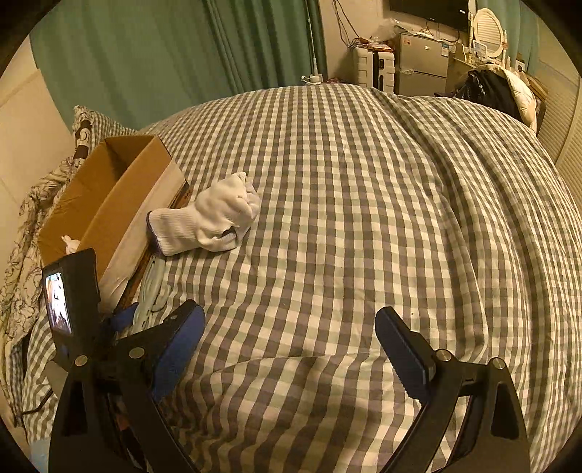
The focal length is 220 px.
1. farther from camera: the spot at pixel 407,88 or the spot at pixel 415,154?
the spot at pixel 407,88
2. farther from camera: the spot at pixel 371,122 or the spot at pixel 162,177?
the spot at pixel 371,122
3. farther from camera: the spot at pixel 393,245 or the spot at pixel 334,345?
the spot at pixel 393,245
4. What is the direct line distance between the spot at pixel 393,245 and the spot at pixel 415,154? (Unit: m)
0.15 metres
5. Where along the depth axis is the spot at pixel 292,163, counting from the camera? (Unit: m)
0.27 metres
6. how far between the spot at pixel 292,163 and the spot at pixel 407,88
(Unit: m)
1.51 metres
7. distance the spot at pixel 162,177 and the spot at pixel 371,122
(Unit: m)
0.31 metres
